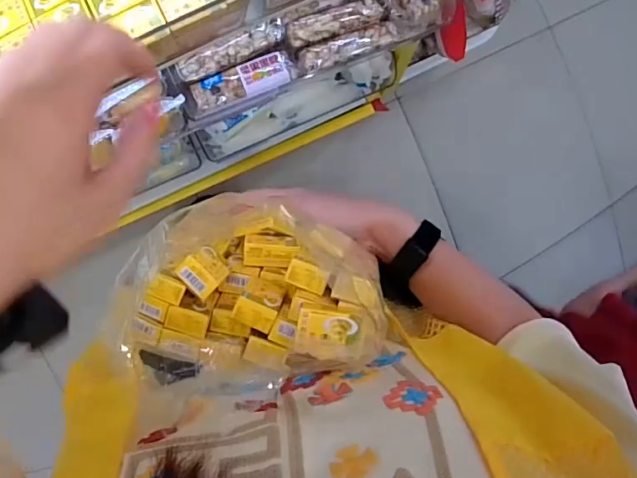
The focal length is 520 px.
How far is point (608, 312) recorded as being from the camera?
2.200ft

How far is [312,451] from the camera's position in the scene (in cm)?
24.2

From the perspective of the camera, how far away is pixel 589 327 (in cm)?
64.6

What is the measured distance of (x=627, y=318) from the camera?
692mm

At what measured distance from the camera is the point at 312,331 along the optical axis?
0.979ft

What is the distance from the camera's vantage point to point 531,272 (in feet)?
5.178

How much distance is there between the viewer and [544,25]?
55.16 inches
